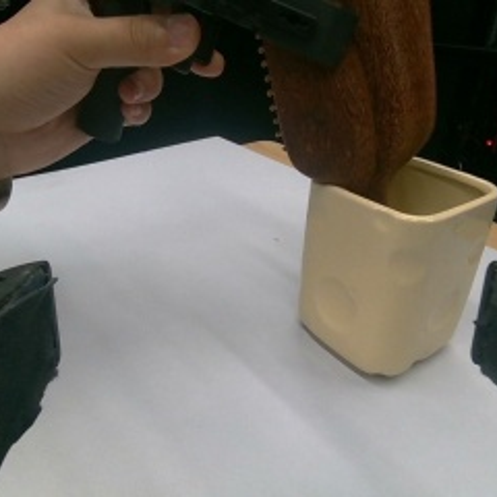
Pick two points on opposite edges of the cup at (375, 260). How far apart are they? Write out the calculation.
Actual size ≈ 9.9 cm
Edge pixels: (305, 238), (469, 290)
Size in the image = √((469 - 305)² + (290 - 238)²) = 172 px
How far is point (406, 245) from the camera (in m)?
0.216
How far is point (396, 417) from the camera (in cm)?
24.5
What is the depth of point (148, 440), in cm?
23.3
